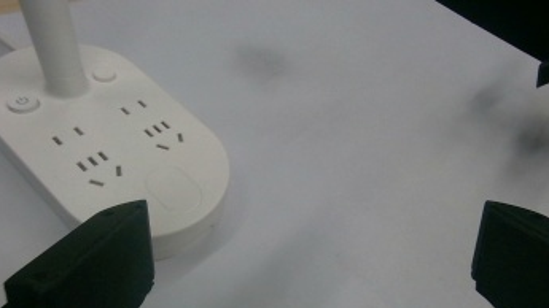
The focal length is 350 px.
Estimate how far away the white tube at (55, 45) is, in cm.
18.8
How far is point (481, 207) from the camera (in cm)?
30.0
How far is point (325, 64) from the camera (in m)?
0.367
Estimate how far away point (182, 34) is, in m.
0.336
